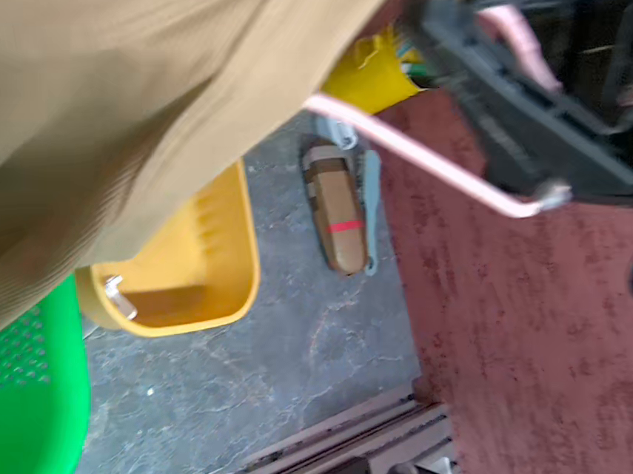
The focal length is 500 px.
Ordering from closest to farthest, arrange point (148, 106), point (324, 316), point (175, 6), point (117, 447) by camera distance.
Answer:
point (175, 6) < point (148, 106) < point (117, 447) < point (324, 316)

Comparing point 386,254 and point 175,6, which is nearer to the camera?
point 175,6

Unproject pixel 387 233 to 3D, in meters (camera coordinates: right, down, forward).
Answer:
(0.094, -0.006, 0.768)

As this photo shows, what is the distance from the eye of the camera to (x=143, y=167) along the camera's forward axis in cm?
13.8

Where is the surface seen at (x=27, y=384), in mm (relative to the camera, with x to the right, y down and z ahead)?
(-167, 81, 261)

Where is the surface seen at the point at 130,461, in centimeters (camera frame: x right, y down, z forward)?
(-14.7, 16.6, 37.3)

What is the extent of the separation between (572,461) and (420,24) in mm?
684

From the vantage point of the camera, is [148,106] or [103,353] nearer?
[148,106]

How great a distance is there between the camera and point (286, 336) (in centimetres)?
54.9

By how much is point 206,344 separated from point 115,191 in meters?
0.33

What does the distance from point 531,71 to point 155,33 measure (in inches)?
4.39

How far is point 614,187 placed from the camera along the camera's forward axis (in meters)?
0.17

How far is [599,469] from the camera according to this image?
2.211 ft

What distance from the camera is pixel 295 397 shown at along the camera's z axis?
0.54m

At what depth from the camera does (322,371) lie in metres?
0.58

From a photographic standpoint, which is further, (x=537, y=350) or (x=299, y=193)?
(x=537, y=350)

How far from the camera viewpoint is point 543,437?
70.7 centimetres

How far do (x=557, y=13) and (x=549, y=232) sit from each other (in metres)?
0.56

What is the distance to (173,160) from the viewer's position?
139mm

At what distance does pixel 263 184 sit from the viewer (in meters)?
0.57

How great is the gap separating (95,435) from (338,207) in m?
0.37

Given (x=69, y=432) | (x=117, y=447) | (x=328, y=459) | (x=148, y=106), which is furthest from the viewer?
(x=328, y=459)

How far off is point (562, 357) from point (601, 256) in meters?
0.12
